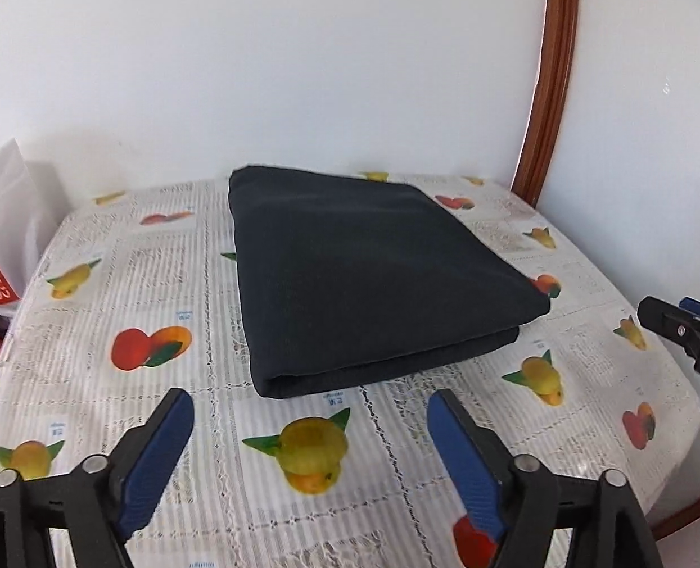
**Could you work out the distance between the surface at [180, 317] and the surface at [552, 162]?**
85.2 centimeters.

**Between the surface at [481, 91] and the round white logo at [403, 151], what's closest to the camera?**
Not in the image.

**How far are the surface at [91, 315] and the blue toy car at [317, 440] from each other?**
No blue toy car in view.

**Point to the worktop, then give the depth in cm.**
[597, 416], 28.7 centimeters

